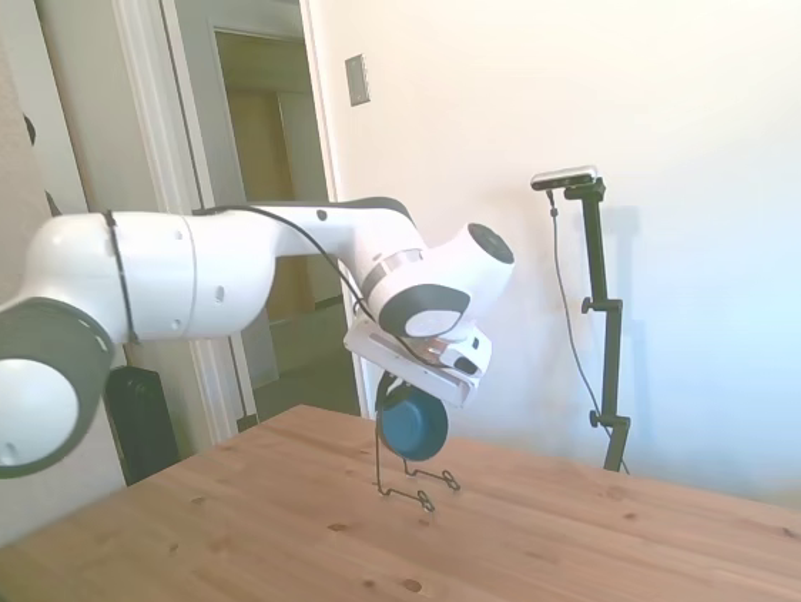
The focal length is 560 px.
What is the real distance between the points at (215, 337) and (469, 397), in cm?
39.5
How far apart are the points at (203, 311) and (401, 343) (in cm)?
34.9
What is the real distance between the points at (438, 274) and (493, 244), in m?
0.078
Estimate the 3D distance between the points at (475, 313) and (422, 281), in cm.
10.7
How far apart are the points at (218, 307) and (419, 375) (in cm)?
38.0
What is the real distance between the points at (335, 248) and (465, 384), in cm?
25.9
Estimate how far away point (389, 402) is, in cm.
84.9
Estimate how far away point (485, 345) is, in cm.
76.0
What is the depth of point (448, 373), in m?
0.770
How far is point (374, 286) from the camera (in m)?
0.614
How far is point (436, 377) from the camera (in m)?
0.778
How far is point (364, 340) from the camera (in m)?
0.777
